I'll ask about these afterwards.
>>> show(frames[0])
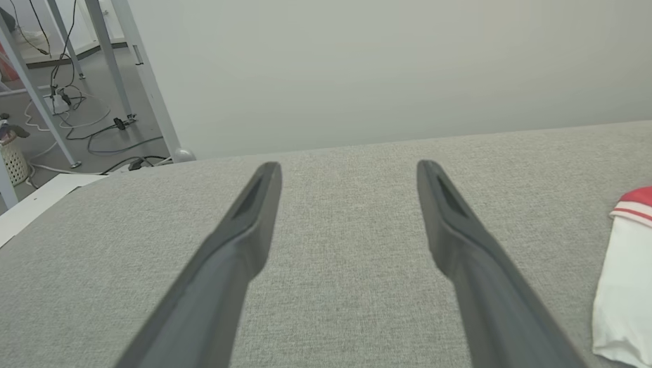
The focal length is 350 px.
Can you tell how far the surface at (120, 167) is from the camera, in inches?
I'd say 42.9 inches.
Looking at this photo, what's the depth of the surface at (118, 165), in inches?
I'd estimate 46.9 inches.
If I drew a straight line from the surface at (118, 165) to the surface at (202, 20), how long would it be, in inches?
It's about 33.6 inches.
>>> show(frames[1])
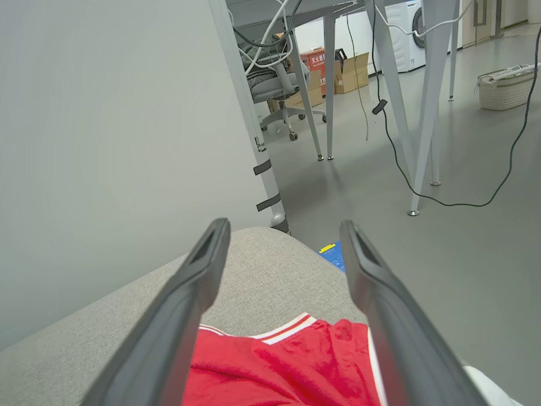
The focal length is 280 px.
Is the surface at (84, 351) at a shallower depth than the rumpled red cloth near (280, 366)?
no
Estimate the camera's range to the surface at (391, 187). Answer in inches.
The surface at (391, 187) sits about 57.4 inches away.
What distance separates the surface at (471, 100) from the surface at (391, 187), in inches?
Somewhere around 55.0 inches.
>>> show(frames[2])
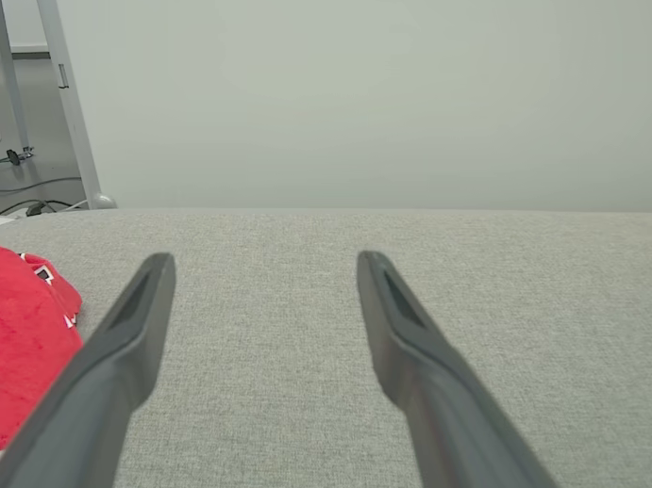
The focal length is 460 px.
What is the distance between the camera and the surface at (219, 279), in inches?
14.0 inches, roughly.
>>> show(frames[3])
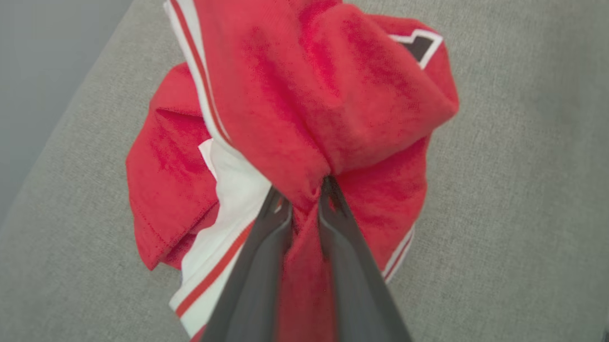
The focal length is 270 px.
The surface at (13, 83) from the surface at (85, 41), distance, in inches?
Somewhere around 4.7 inches.
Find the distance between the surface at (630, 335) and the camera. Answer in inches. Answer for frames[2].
13.1 inches.
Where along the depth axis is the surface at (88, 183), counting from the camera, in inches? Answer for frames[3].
The surface at (88, 183) sits about 8.8 inches away.
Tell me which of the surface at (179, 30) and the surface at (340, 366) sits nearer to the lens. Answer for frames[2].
It looks like the surface at (340, 366) is nearer.
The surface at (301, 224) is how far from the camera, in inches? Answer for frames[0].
About 11.7 inches from the camera.
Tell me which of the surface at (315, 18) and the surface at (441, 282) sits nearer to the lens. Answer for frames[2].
the surface at (441, 282)
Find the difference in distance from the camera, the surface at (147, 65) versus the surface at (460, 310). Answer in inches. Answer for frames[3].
About 2.7 inches.
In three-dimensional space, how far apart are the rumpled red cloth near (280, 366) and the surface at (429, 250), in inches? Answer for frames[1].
39.5 inches or so.
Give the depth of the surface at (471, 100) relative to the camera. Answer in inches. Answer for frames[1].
I'd say 84.5 inches.
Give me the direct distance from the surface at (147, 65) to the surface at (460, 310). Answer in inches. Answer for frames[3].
About 12.7 inches.
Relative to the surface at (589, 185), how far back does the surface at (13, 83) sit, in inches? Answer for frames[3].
The gap is 6.0 inches.
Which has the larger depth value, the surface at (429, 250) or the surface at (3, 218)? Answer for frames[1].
The surface at (429, 250) is the farther one.
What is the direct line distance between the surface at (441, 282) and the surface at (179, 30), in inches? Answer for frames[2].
It comes to 18.4 inches.
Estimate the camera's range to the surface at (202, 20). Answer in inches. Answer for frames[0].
The surface at (202, 20) sits about 21.3 inches away.
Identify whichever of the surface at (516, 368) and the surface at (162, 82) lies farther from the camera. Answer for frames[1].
It's the surface at (516, 368).
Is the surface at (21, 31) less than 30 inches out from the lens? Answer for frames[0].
no
